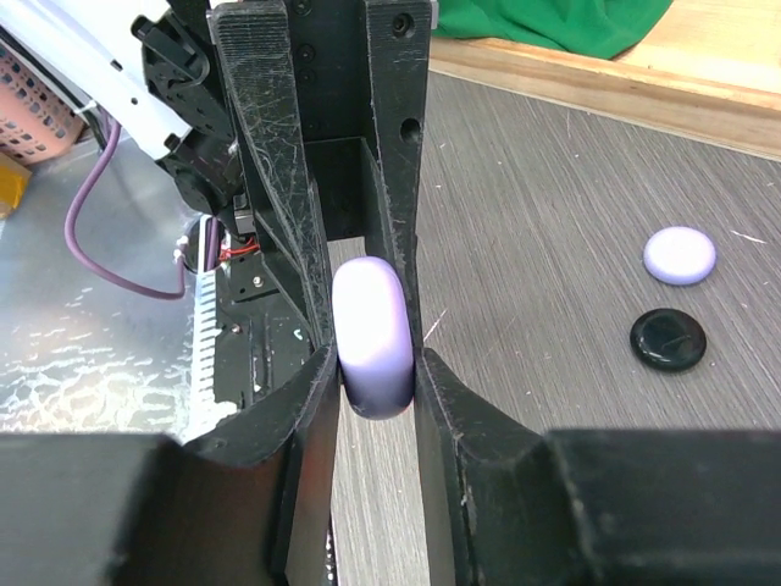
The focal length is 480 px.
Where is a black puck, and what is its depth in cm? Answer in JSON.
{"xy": [668, 338], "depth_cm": 34.0}
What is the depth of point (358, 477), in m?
0.380
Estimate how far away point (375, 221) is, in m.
0.185
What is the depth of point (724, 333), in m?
0.349
